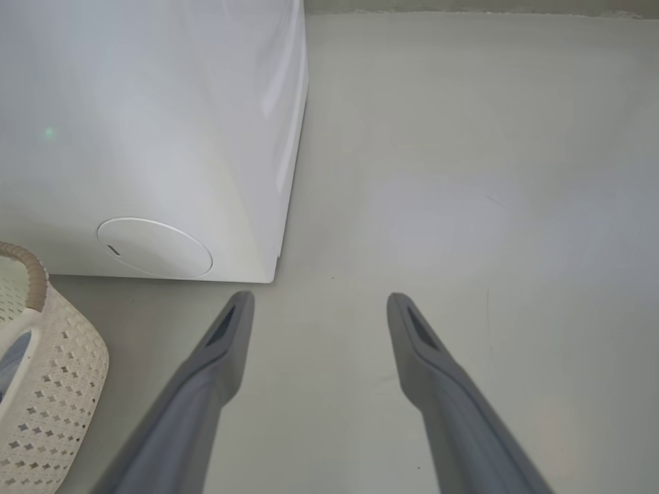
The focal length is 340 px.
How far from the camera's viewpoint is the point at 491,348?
0.325 m

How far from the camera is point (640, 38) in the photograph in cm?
66.1

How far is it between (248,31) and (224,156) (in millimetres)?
87

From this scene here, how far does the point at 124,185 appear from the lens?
0.751 ft

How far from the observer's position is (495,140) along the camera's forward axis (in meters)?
0.490

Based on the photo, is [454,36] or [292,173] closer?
[292,173]

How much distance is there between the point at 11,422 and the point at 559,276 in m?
0.485

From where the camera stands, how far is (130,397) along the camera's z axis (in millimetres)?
302

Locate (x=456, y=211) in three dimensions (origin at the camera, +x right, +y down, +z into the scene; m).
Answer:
(0.154, -0.043, 0.418)

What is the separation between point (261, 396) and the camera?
0.303 meters

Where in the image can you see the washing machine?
(75, 124)

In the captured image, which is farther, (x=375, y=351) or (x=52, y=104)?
(x=375, y=351)

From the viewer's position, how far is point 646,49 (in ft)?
2.085

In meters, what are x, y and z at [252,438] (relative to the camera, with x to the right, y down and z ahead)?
(-0.067, 0.166, 0.284)

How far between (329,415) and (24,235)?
0.324 m

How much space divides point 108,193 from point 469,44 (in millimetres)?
689

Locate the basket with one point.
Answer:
[68, 356]

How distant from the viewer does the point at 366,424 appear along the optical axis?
0.290 m

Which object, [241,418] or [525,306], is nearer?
[241,418]
